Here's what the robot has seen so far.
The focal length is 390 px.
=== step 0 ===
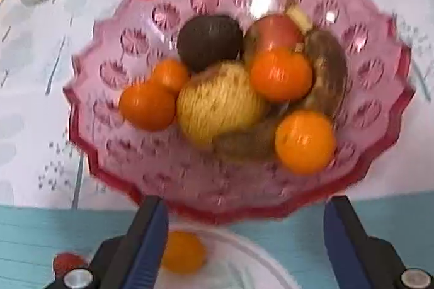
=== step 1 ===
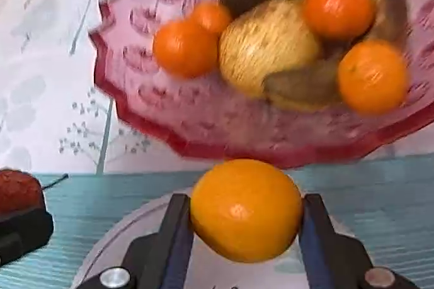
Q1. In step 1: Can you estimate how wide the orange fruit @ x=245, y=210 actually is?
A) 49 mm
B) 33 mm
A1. B

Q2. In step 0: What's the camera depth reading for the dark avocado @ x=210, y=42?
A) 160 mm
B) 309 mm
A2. B

